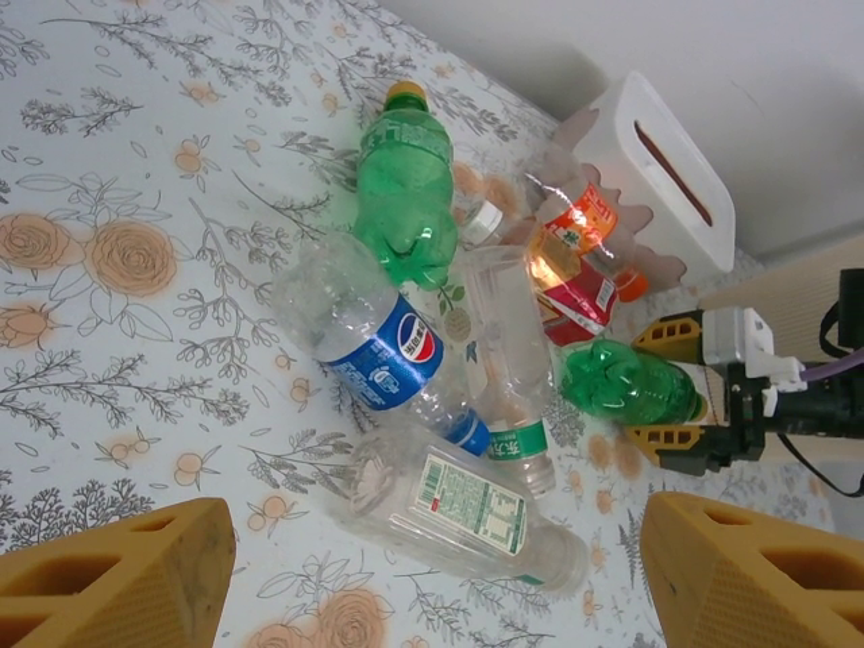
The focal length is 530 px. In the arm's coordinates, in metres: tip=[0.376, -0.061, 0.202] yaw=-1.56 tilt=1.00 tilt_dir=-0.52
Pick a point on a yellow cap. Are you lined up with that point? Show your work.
Yellow cap: pixel (407, 91)
Spot straight below the gripper: (177, 528)
Offset right in the image ≈ 0.102 m
Offset up in the image ≈ 0.285 m
Image right, in the arm's axes = (cos(yaw), sin(yaw)) = (cos(-1.56), sin(-1.56)) = (0.011, -1.000)
Image up, in the arm's axes = (-sin(yaw), cos(yaw)) = (1.000, 0.011)
Move = offset right × image right + offset up × image up = 0.102 × (0.011, -1.000) + 0.285 × (1.000, 0.011) = (0.286, -0.099) m
Target = tip + move = (0.376, -0.061) + (0.286, -0.099) = (0.662, -0.160) m
Length of the move = √(0.286² + (-0.099)²) = 0.303 m
Lined up (within 0.02 m)? 0.303 ≥ 0.02, so no
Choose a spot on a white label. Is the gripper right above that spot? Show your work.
White label: pixel (466, 506)
Spot straight below the gripper: (177, 528)
Offset right in the image ≈ 0.124 m
Offset up in the image ≈ 0.009 m
Image right, in the arm's axes = (cos(yaw), sin(yaw)) = (cos(-1.56), sin(-1.56)) = (0.011, -1.000)
Image up, in the arm's axes = (-sin(yaw), cos(yaw)) = (1.000, 0.011)
Move = offset right × image right + offset up × image up = 0.124 × (0.011, -1.000) + 0.009 × (1.000, 0.011) = (0.010, -0.124) m
Target = tip + move = (0.376, -0.061) + (0.010, -0.124) = (0.386, -0.185) m
Length of the move = √(0.010² + (-0.124)²) = 0.124 m
Lined up (within 0.02 m)? 0.124 ≥ 0.02, so no
